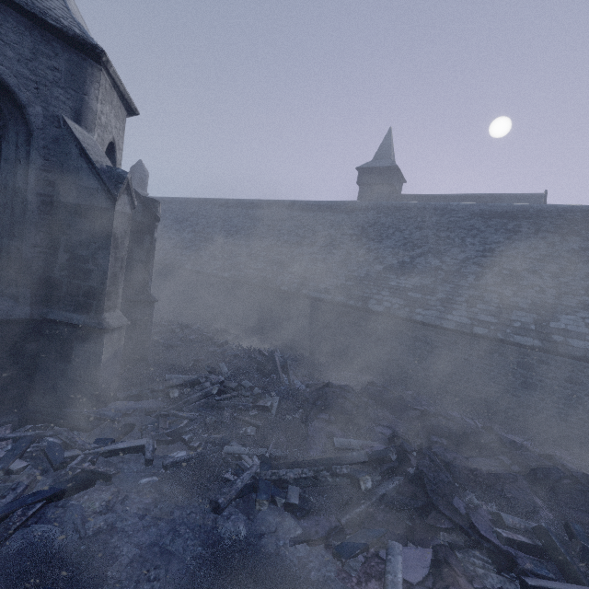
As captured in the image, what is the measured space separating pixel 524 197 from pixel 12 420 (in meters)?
33.2

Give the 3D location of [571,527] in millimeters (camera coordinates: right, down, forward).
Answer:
(4608, 3874, 4891)

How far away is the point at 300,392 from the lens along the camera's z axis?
8.84 metres

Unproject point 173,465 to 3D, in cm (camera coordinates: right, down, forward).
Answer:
(-222, 313, 540)

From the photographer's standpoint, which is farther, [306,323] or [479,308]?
[306,323]

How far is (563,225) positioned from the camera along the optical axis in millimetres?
13156

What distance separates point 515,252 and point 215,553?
1466cm

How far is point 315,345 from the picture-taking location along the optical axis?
1399cm

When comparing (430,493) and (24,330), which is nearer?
(430,493)

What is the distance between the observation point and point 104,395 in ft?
20.3

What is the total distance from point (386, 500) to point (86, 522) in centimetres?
474

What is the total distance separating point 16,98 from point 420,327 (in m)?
12.5

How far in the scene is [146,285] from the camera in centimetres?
920

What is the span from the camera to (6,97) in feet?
16.5

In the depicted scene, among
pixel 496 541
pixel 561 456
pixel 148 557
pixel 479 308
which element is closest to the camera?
pixel 148 557

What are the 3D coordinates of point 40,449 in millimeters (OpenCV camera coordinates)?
(-4546, 2771, 5262)

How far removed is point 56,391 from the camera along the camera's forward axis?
603cm

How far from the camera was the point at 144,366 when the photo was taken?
9.09 metres

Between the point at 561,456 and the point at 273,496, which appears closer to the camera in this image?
the point at 273,496

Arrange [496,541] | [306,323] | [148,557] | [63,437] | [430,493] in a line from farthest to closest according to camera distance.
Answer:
[306,323] → [63,437] → [430,493] → [496,541] → [148,557]

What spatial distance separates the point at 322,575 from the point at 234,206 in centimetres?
2454

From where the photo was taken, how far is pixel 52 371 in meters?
6.00

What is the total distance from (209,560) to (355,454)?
3.09 m
